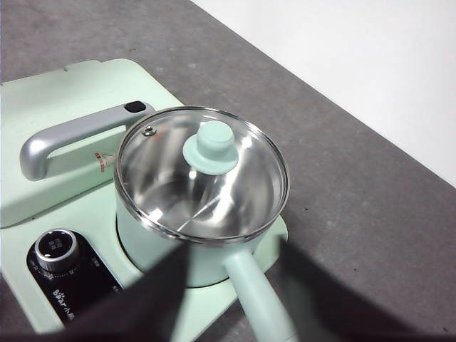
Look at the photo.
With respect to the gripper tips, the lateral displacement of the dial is 155 mm left.
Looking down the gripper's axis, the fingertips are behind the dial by 134 mm.
